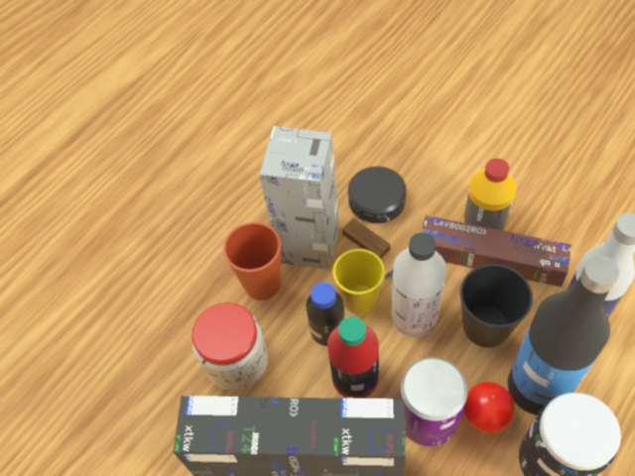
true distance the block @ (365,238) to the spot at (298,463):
0.369 metres
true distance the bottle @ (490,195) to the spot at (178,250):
0.451 metres
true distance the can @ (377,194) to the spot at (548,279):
0.262 metres
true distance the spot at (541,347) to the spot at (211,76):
0.745 metres
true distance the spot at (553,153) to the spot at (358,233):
0.333 metres
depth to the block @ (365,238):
1.019 metres
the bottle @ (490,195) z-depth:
0.937 metres
